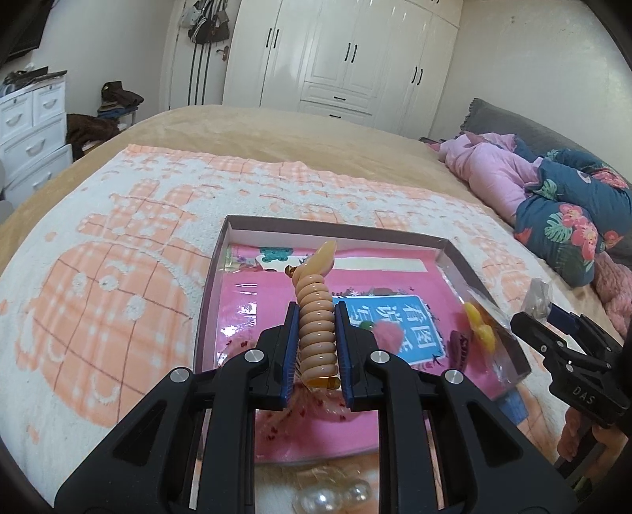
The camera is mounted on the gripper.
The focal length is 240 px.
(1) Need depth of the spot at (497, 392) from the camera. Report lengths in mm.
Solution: 169 millimetres
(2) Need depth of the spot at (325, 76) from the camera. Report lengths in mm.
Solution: 1988 millimetres
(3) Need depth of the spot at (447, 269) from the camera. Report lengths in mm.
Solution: 310 millimetres
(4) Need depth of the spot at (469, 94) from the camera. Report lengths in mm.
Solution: 1740 millimetres
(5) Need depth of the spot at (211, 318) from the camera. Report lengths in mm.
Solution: 174 millimetres
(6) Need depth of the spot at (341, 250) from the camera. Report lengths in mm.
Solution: 295 millimetres
